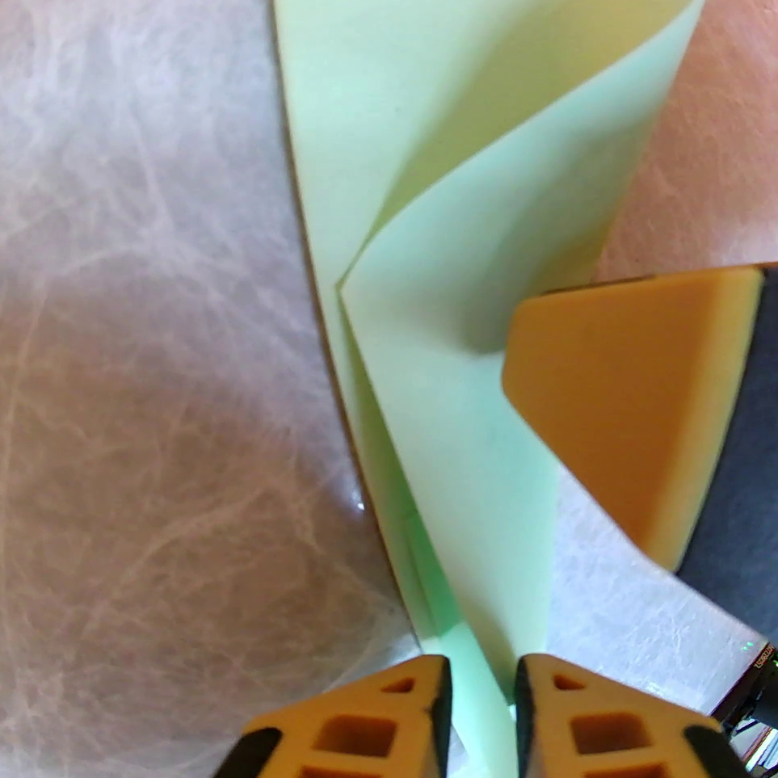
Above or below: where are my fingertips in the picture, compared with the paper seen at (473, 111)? Below.
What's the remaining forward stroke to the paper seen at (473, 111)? 3.1cm.
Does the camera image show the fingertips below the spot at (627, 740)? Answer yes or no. No.
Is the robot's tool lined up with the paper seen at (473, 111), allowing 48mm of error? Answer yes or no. No.
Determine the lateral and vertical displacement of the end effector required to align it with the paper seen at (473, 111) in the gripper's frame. Right: 0.8cm / up: 8.7cm.
